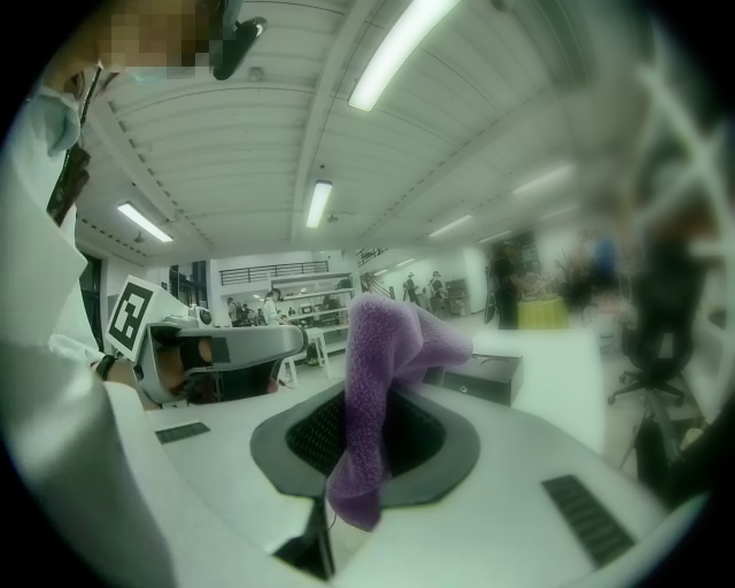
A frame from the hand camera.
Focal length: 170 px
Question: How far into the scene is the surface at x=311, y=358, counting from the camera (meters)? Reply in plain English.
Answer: Looking through the camera, the surface at x=311, y=358 is about 3.19 m away.

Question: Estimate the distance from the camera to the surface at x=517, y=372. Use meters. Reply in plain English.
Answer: The surface at x=517, y=372 appears at a camera distance of 0.35 m.

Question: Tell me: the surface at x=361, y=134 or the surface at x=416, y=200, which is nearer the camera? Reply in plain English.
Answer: When the surface at x=361, y=134 and the surface at x=416, y=200 are compared by distance to the camera, the closer is the surface at x=361, y=134.

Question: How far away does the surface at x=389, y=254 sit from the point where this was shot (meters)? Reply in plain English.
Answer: The depth of the surface at x=389, y=254 is 5.49 m.

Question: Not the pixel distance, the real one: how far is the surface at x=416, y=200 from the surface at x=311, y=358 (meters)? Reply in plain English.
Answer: Between the surface at x=416, y=200 and the surface at x=311, y=358, the distance is 3.60 m.

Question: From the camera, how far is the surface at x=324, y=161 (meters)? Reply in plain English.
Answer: The estimated depth of the surface at x=324, y=161 from the camera is 1.91 m.

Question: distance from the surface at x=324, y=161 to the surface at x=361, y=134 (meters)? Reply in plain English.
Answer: distance from the surface at x=324, y=161 to the surface at x=361, y=134 is roughly 0.60 m

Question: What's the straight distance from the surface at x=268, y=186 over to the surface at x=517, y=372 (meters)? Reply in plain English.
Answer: The distance separating the surface at x=268, y=186 and the surface at x=517, y=372 is roughly 3.10 m.

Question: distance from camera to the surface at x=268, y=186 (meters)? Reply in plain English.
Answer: Along the camera's viewing axis, the surface at x=268, y=186 is 2.08 m out.

